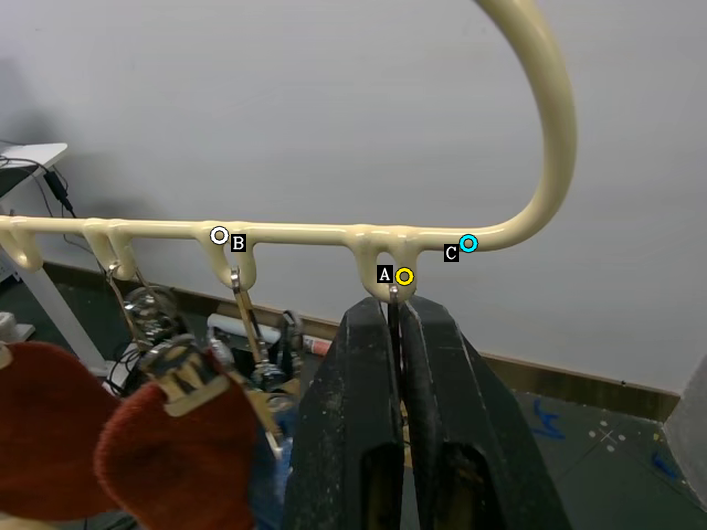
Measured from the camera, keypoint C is 4 in away.
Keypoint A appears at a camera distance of 4 in.
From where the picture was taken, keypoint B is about 4 in away.
